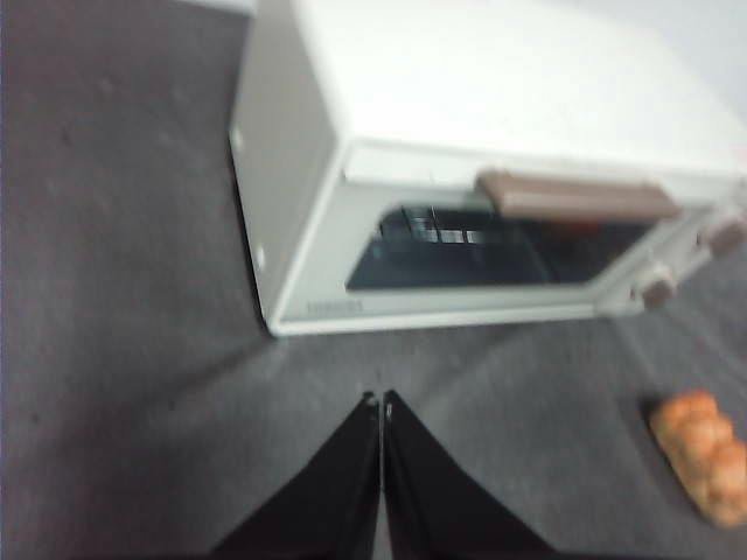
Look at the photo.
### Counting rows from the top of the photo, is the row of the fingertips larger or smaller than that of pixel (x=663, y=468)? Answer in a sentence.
The row number is smaller for the fingertips.

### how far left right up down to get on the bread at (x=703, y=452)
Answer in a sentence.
Move 250 millimeters to the right and 201 millimeters down to align with the bread at (x=703, y=452).

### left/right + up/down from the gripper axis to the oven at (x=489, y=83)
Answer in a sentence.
Aligning the claw with the oven at (x=489, y=83) in the gripper's frame takes 59 millimeters to the right and 70 millimeters up.

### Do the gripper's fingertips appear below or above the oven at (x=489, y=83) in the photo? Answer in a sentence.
The gripper's fingertips appear below the oven at (x=489, y=83) in the photo.

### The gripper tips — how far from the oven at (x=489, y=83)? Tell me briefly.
Something like 233 millimeters.

